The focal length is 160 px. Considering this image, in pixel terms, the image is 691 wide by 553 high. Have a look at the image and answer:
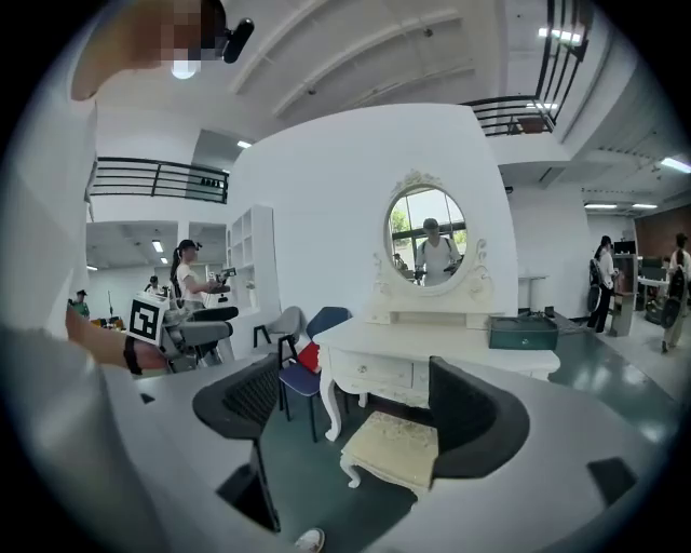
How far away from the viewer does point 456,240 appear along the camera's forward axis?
747 mm

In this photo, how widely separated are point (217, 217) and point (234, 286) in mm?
1847

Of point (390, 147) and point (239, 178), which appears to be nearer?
point (390, 147)

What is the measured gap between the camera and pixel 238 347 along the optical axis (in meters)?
1.282

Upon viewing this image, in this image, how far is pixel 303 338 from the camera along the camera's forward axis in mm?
1453

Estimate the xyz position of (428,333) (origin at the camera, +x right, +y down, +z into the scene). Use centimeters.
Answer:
(36.0, 25.4, 67.5)

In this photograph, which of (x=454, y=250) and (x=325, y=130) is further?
(x=325, y=130)

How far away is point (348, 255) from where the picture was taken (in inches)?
44.43

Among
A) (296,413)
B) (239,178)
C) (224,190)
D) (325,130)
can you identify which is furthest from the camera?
(224,190)

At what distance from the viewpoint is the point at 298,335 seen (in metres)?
1.339

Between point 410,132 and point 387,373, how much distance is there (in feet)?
4.362

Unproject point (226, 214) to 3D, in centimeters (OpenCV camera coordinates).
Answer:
(-245.4, -126.2, 270.3)

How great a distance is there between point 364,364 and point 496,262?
779mm

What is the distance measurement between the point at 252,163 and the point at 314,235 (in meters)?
1.984

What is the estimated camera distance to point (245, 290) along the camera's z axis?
1817mm

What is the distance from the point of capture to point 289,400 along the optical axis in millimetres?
1168

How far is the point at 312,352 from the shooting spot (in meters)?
1.121

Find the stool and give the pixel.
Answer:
[403, 447]
